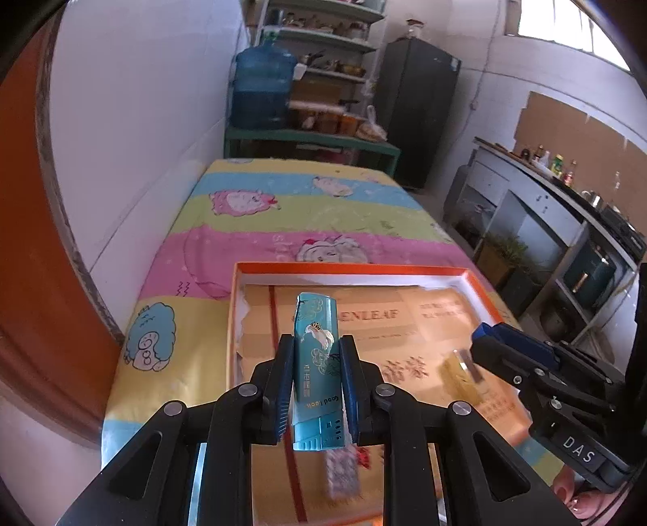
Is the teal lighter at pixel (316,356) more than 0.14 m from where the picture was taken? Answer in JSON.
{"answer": false}
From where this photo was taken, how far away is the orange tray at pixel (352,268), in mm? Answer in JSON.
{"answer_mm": 266}
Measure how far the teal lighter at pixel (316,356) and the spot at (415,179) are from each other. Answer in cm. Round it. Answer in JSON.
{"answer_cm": 249}
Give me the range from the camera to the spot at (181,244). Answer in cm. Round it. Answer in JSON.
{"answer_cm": 29}
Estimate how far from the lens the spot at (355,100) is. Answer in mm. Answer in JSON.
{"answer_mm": 1826}
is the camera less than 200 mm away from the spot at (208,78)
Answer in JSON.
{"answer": false}
